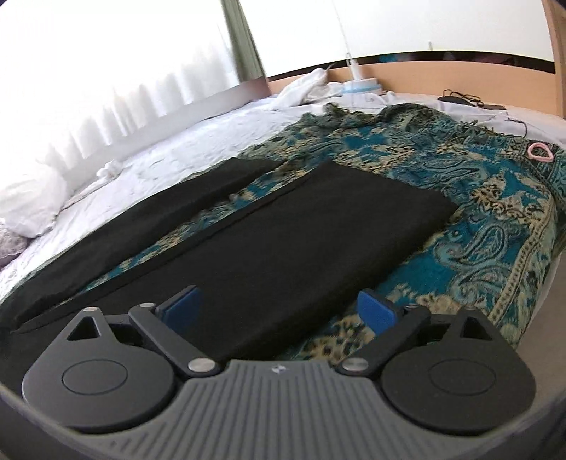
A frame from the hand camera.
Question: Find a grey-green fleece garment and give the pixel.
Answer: no grey-green fleece garment visible

